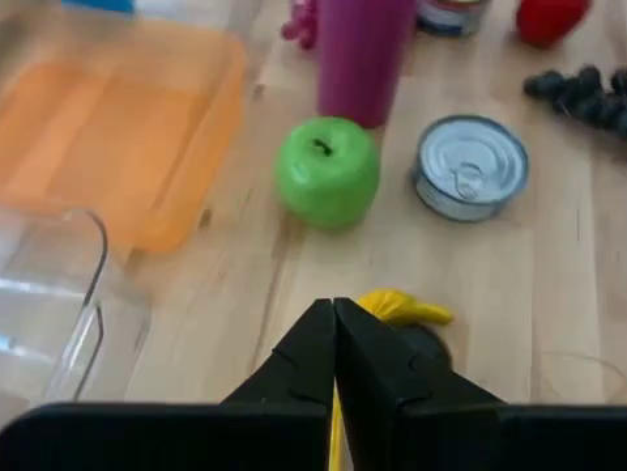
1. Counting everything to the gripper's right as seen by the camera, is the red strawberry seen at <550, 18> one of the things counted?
Yes.
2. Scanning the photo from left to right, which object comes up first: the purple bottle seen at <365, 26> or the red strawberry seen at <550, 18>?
The purple bottle.
